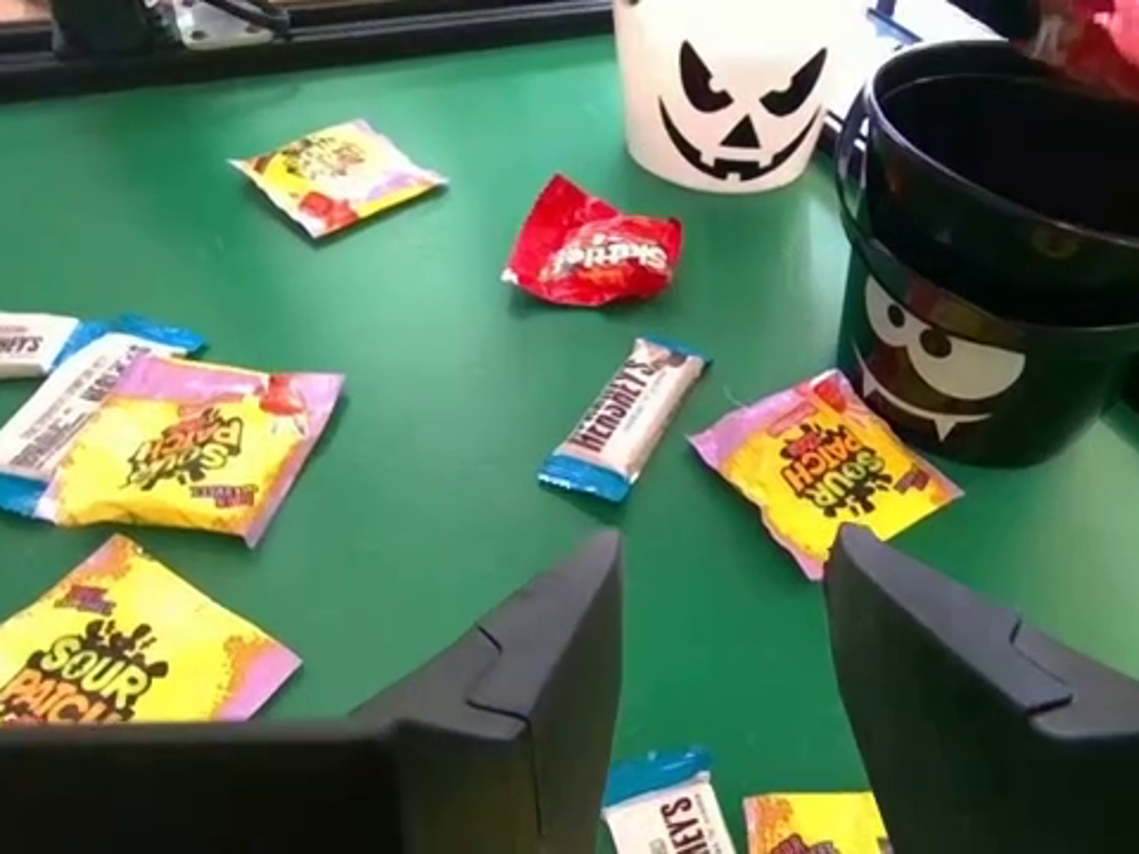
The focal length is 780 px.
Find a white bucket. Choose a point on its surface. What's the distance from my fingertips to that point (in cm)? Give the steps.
Where the fingertips would meet: at (737, 563), depth ≈ 10.9 cm
White bucket: at (724, 60), depth ≈ 37.0 cm
Forward = object depth - fingertip depth = 37.0 - 10.9 = 26.1 cm
Right of the fingertips ≈ 1.9 cm
Down from the fingertips ≈ -19.7 cm
Total distance = √(forward² + right² + down²) = √(26.1² + 1.9² + (-19.7)²) = 32.8 cm
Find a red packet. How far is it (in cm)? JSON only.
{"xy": [596, 252], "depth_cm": 36.0}
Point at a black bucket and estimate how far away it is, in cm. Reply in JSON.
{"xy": [1071, 238], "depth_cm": 21.8}
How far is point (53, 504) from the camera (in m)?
0.249
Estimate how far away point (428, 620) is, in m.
0.243
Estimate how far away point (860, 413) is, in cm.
31.2
